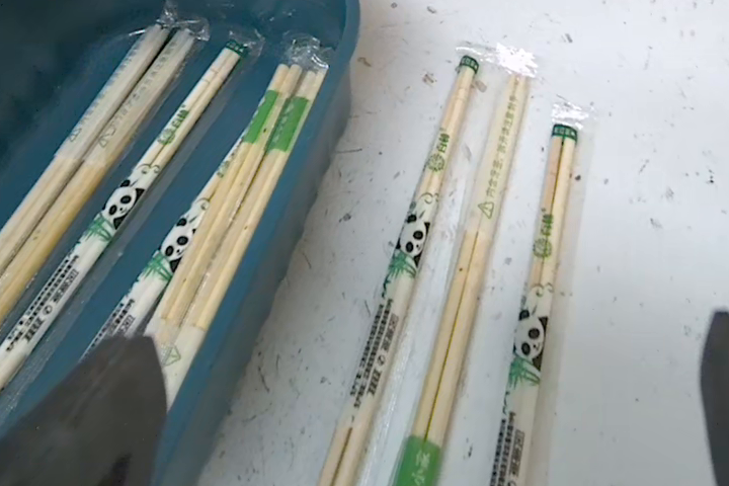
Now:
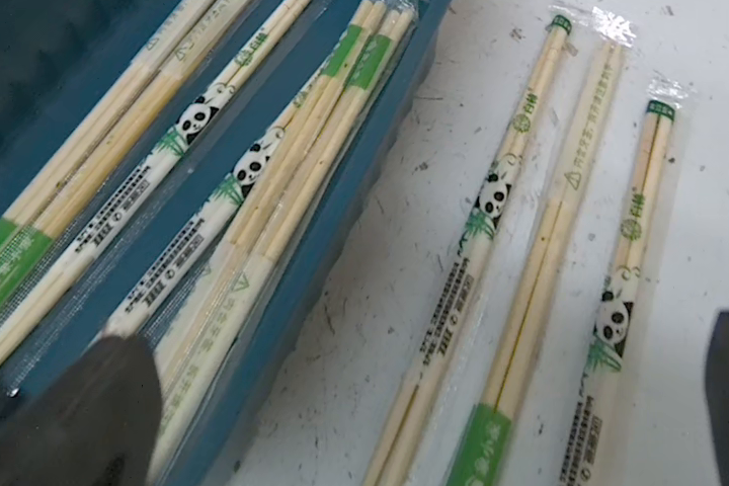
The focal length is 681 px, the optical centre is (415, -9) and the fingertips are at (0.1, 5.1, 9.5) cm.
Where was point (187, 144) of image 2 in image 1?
[114, 229]
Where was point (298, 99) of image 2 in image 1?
[221, 169]
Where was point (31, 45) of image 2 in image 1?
out of view
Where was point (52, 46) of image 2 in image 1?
out of view
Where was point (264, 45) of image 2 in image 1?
[186, 121]
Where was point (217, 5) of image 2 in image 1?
[137, 89]
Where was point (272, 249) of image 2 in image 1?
[203, 318]
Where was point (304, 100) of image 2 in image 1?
[227, 169]
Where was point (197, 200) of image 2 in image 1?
[127, 282]
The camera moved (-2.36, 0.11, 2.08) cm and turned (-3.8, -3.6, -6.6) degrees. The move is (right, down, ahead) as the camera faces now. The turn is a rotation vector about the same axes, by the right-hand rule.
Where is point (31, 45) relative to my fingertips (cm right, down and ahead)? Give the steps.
Same point in image 1: out of view, so can't triangulate
Depth ~ 28.1 cm
Right of the camera = (x - centre x) * depth / focal length = (31 - 415) * 28.1 / 681 = -15.8 cm
Down from the camera = (y - centre y) * depth / focal length = (45 - (-9)) * 28.1 / 681 = 2.2 cm
Offset = (right, down, depth) - fingertips = (-15.8, 2.2, 28.1) - (0.1, 5.1, 9.5) = (-15.9, -2.9, 18.6) cm
Between the fingers? no
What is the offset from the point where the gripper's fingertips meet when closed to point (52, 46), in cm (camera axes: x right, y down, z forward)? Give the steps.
Same point in image 1: out of view, so can't triangulate
Depth ~ 29.0 cm
Right of the camera ~ -15.6 cm
Down from the camera ~ 2.2 cm
Offset = (right, down, depth) - fingertips = (-15.6, 2.2, 29.0) - (0.1, 5.1, 9.5) = (-15.7, -2.9, 19.5) cm
Between the fingers? no
